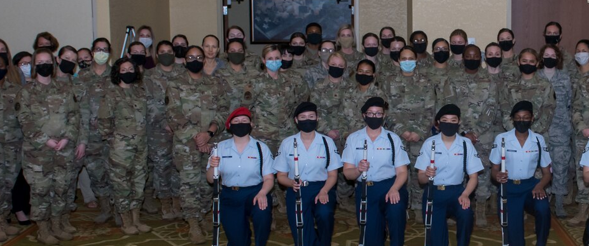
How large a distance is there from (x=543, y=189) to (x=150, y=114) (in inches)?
150

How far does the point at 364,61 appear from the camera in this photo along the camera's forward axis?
8.33 m

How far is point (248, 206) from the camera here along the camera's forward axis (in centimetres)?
730

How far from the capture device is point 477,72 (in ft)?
27.1

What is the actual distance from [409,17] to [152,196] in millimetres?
4244

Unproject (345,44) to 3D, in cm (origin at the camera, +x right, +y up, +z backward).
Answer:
(61, 93, -1039)

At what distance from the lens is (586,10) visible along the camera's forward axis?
10939mm

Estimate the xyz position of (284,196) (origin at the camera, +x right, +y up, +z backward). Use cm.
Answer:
(-10, -75, -891)

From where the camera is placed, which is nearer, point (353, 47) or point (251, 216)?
point (251, 216)

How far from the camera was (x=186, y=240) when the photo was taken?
7983mm

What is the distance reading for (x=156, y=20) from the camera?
12832 millimetres

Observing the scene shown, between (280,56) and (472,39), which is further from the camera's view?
(472,39)

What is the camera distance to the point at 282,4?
1341 cm

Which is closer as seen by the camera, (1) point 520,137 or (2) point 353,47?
(1) point 520,137

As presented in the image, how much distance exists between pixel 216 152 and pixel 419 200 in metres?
2.34

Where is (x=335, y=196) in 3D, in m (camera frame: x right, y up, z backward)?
(0.35, -0.62, -7.36)

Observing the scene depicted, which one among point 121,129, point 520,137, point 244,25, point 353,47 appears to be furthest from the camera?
point 244,25

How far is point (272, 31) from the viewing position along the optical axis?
13.4 meters

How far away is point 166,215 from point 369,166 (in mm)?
2678

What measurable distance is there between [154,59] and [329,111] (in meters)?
3.06

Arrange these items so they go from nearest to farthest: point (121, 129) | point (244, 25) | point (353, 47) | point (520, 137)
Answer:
1. point (520, 137)
2. point (121, 129)
3. point (353, 47)
4. point (244, 25)

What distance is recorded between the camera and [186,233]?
325 inches

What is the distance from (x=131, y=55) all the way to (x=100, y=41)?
1.63ft
